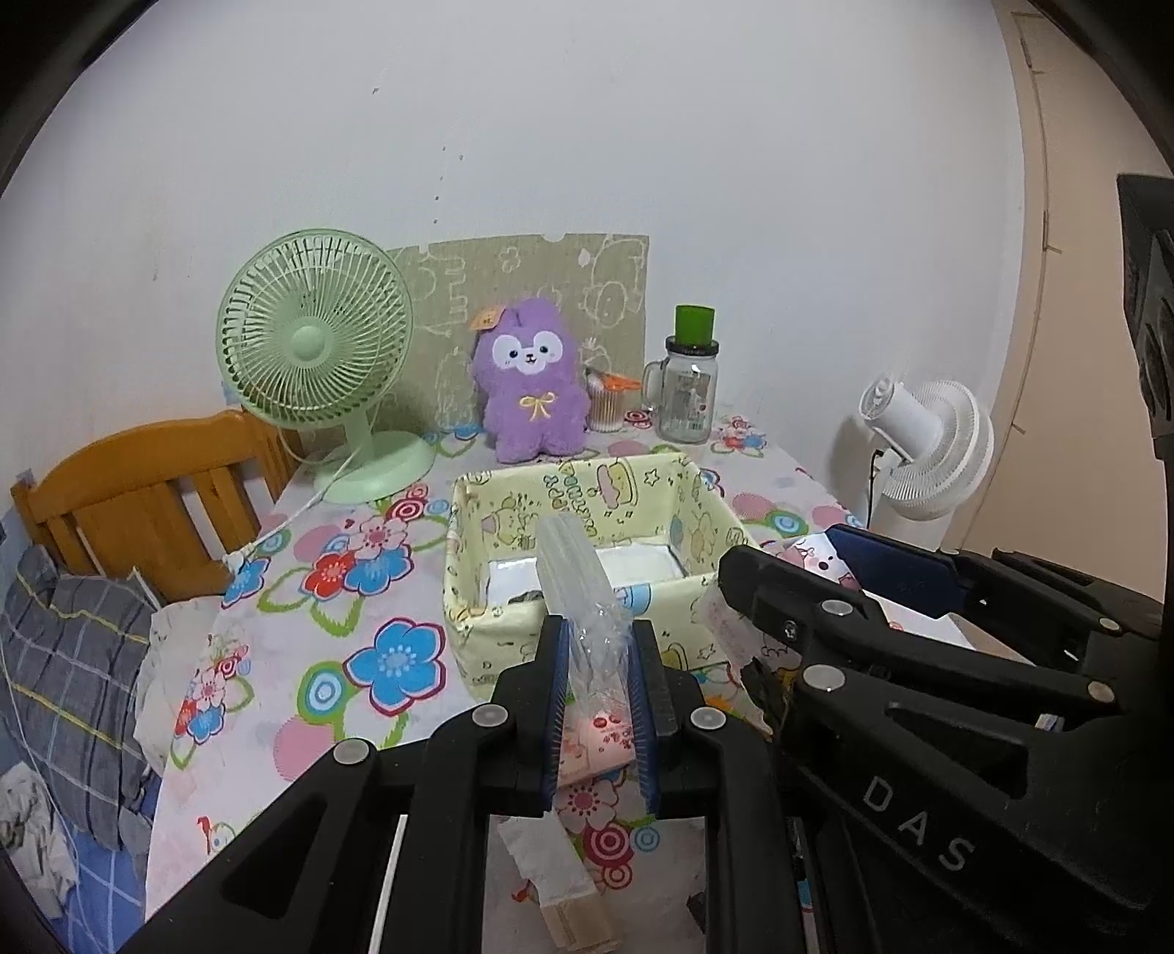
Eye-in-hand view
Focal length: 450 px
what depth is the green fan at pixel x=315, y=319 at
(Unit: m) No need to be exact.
0.34 metres.
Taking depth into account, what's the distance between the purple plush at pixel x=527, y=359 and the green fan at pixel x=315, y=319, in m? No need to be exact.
0.27 metres.
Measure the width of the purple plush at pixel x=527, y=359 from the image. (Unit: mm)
124 millimetres.
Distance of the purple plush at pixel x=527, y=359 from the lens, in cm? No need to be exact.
55 centimetres.
